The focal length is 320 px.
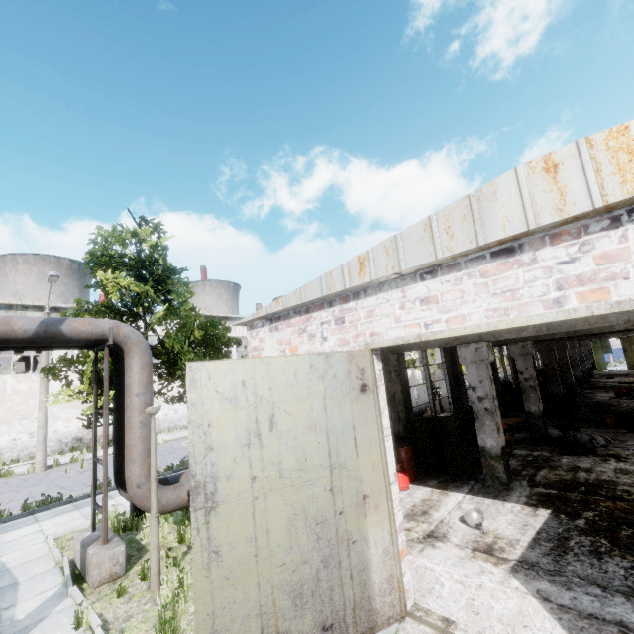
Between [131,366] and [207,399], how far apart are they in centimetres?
461

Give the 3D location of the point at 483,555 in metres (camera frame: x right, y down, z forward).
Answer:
(3.04, 4.34, 5.77)

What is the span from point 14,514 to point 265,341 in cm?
1145

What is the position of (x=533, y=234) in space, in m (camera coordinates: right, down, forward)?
(2.53, -0.97, 3.71)

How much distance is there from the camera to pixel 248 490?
396 centimetres

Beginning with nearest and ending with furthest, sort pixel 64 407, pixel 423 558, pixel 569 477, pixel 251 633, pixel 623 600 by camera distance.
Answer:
pixel 251 633 < pixel 623 600 < pixel 423 558 < pixel 569 477 < pixel 64 407

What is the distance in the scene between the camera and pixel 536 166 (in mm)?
3539

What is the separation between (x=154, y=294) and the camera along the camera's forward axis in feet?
29.5

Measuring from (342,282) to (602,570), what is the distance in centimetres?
623

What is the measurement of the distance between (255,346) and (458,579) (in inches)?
225

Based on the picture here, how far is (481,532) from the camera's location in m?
6.46

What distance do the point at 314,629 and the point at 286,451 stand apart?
2.17 m

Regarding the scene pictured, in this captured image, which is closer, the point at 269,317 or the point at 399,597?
the point at 399,597

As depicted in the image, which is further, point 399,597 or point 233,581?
point 399,597

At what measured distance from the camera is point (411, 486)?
9258mm

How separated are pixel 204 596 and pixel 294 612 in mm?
1172

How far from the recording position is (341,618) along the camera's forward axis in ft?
13.6

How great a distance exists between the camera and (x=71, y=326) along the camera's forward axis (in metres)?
6.71

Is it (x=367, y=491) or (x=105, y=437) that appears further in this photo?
(x=105, y=437)

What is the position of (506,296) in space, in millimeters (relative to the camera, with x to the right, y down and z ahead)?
(2332, -250, 3896)

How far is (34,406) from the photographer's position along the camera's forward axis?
20312mm

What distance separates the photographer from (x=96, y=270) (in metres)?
10.0

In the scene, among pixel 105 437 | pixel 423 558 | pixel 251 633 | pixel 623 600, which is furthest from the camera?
pixel 105 437
